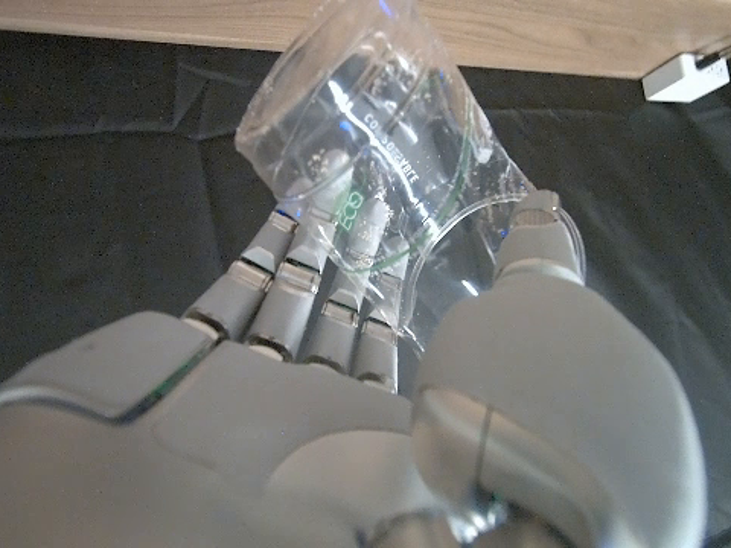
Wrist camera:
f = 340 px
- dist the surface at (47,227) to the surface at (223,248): 20 cm
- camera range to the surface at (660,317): 63 cm
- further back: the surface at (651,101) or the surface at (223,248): The surface at (651,101)
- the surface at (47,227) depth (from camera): 41 cm
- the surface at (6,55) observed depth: 42 cm
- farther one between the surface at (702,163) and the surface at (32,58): The surface at (702,163)
